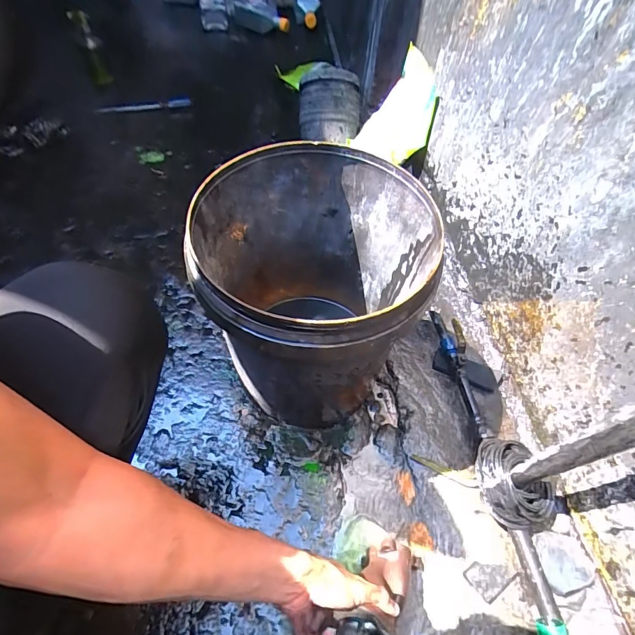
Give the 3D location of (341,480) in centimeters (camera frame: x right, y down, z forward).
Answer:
(3.9, 26.6, 64.9)

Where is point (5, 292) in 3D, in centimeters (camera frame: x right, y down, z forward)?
(-23.4, -1.9, 29.9)

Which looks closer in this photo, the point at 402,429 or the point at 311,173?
the point at 311,173

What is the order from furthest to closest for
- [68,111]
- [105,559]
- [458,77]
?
[68,111] → [458,77] → [105,559]

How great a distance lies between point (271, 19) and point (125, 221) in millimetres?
868

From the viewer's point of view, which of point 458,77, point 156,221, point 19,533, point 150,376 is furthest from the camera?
point 156,221

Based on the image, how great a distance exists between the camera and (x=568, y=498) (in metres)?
0.617

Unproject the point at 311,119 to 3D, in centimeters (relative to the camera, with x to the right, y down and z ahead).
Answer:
(-1.6, -49.7, 100.1)

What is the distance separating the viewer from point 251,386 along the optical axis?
24.70 inches

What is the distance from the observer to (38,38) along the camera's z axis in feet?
3.554

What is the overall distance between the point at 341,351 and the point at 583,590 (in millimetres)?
508

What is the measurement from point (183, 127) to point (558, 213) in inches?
37.05

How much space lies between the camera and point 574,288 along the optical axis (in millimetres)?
574

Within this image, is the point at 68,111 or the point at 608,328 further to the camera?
the point at 68,111

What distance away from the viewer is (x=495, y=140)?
0.699m

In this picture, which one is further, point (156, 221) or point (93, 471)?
point (156, 221)

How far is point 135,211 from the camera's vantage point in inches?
36.84

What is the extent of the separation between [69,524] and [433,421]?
0.567m

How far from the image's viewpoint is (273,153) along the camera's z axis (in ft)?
1.776

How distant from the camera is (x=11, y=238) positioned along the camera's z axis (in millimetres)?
890

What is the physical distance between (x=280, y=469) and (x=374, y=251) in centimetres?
38.5

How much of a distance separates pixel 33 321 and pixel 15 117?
1.059 meters

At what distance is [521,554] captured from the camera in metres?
0.565
